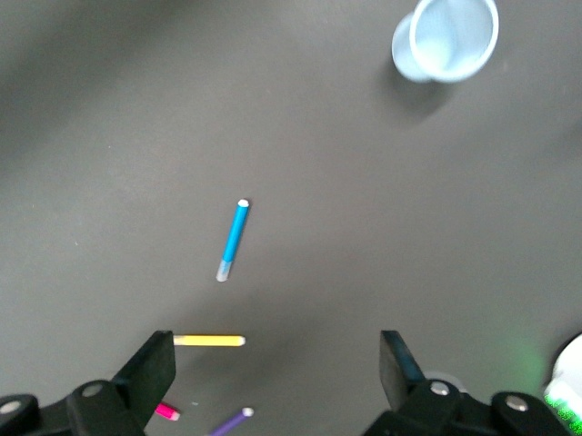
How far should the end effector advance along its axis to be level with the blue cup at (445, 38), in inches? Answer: 12.0 in
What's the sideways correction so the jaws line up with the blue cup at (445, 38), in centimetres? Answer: right 20.4 cm
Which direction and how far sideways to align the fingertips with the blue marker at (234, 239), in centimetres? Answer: left 7.4 cm
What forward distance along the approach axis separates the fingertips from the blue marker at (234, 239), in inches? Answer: 14.2 in
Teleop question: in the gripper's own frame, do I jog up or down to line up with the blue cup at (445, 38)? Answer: up
